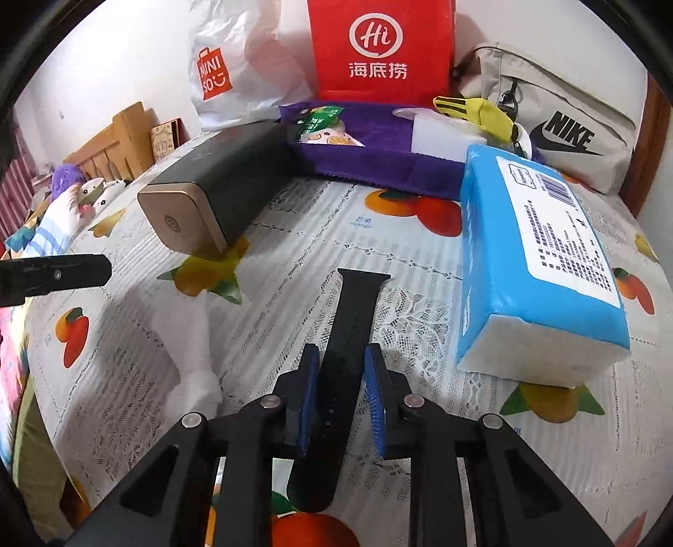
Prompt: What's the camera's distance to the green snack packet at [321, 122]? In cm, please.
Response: 27 cm

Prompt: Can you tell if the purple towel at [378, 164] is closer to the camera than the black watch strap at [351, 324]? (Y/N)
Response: N

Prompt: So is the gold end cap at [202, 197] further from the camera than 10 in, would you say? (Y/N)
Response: N

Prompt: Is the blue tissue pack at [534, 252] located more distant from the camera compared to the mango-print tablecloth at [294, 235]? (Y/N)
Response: N

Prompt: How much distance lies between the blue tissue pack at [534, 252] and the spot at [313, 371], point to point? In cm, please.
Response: 11 cm

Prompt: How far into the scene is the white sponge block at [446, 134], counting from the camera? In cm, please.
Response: 20 cm

